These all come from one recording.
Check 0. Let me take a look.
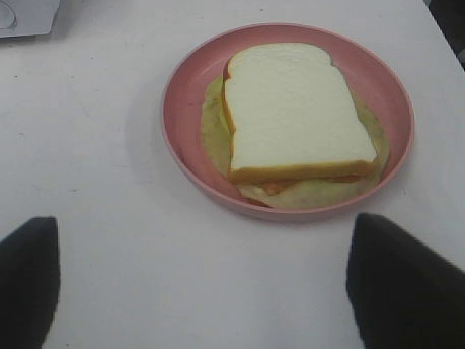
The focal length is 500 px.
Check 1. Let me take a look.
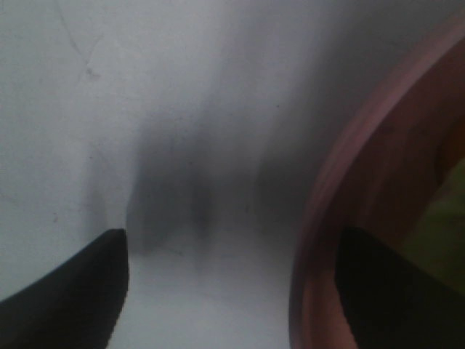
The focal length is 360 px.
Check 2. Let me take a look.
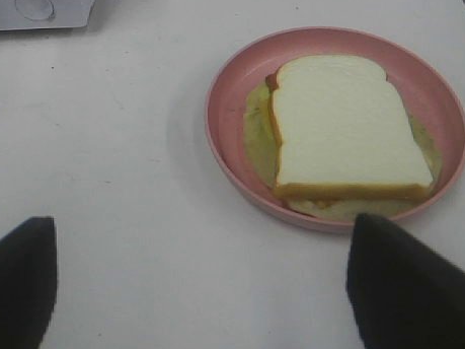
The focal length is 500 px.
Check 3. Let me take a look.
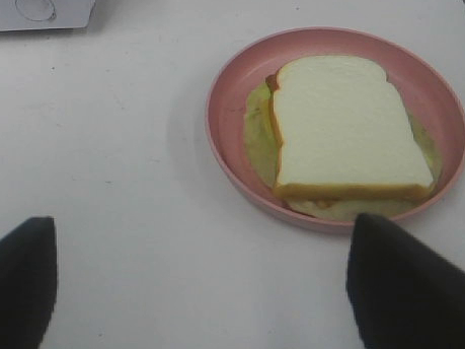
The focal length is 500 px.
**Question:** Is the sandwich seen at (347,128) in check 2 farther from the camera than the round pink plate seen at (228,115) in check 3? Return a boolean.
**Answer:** False

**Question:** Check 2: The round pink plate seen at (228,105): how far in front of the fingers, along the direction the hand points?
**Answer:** 322 millimeters

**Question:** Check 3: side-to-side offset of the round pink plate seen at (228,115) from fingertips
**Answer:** 30 millimeters right

